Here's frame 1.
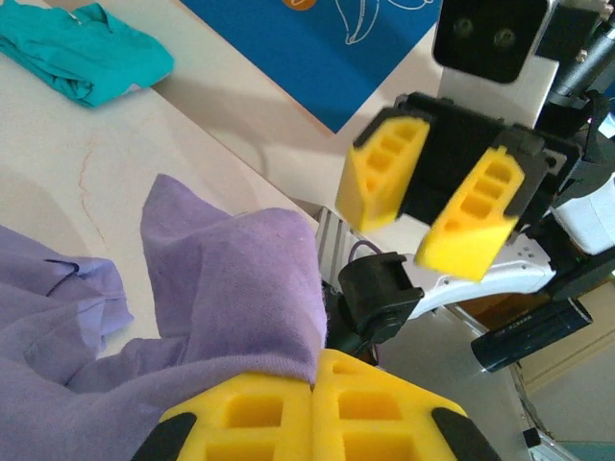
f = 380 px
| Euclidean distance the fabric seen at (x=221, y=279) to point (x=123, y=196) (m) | 0.392 |
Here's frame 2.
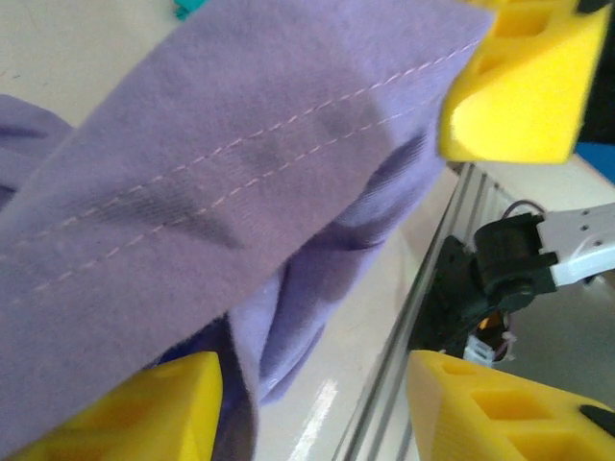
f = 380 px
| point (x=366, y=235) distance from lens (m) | 0.098 |
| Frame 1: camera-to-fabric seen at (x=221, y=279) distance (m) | 0.096 |
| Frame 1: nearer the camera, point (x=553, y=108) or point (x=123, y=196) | point (x=553, y=108) |
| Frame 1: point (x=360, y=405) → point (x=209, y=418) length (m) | 0.029 |
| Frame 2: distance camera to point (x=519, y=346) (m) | 0.512 |
